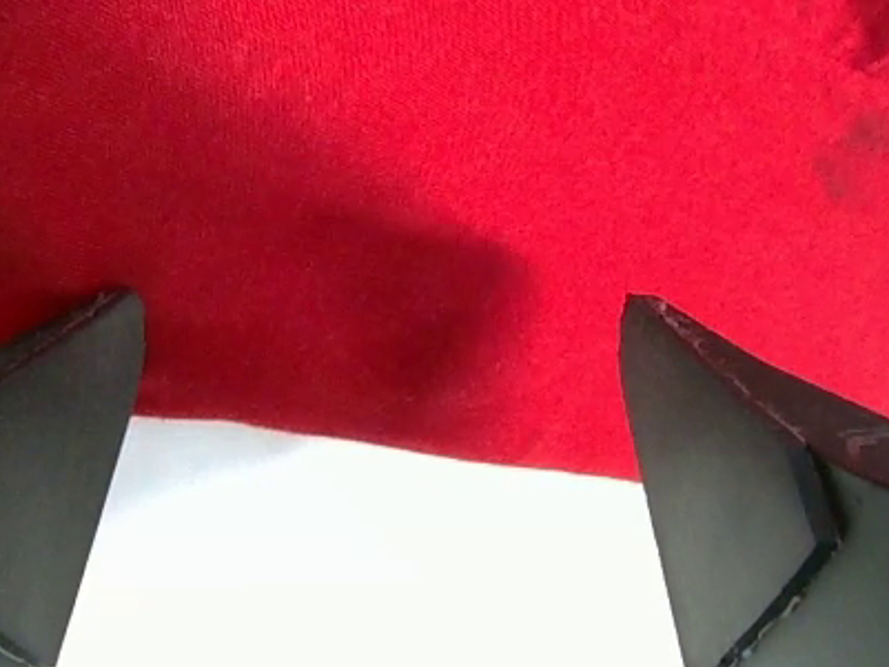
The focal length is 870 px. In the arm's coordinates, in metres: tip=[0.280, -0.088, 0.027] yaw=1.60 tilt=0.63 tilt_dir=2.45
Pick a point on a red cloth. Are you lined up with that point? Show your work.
Red cloth: pixel (444, 52)
Spot straight below the gripper: (360, 297)
Gap right in the image ≈ 0.015 m
Gap up in the image ≈ 0.043 m
Image right, in the arm's axes = (cos(yaw), sin(yaw)) = (cos(1.60), sin(1.60)) = (-0.029, 1.000)
Image up, in the arm's axes = (-sin(yaw), cos(yaw)) = (-1.000, -0.029)
Move = gap right × image right + gap up × image up = 0.015 × (-0.029, 1.000) + 0.043 × (-1.000, -0.029) = (-0.043, 0.014) m
Target = tip + move = (0.280, -0.088) + (-0.043, 0.014) = (0.237, -0.074) m
Length of the move = √((-0.043)² + 0.014²) = 0.045 m
Lined up (within 0.02 m)? 0.045 ≥ 0.02, so no
